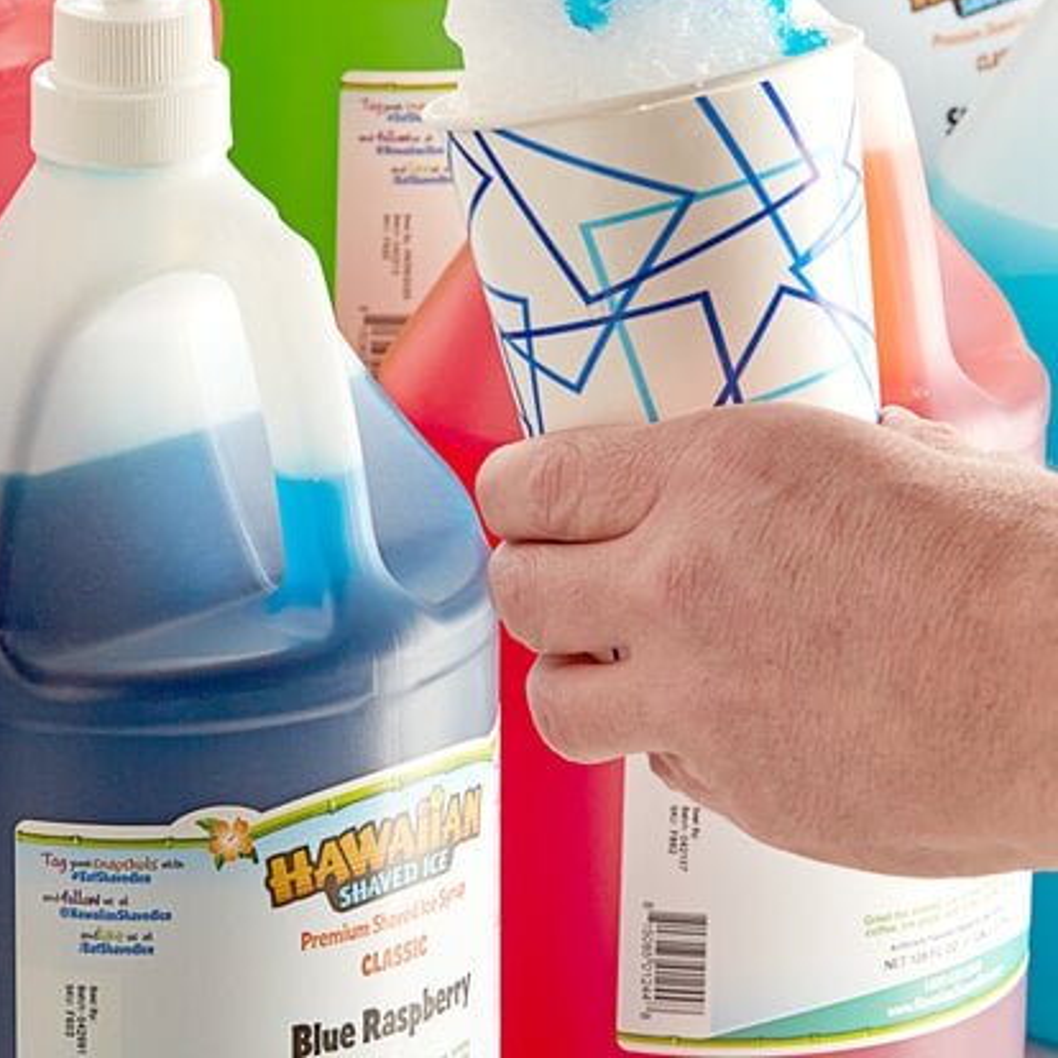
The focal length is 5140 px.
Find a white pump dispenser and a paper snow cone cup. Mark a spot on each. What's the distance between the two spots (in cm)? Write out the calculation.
White pump dispenser: at (131, 16), depth: about 107.4 cm
Paper snow cone cup: at (678, 244), depth: about 99.6 cm
Offset in the image plane: about 11.9 cm
Depth offset = 107.4 - 99.6 = 7.8 cm
Total distance = sqrt(offset in the image plane^2 + depth offset^2) = sqrt(11.9^2 + 7.8^2) = 14.2 cm
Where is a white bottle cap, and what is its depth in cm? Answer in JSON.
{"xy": [131, 83], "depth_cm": 107.4}
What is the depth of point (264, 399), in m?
1.080
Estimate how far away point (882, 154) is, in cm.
119.8
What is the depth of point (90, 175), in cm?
107.9
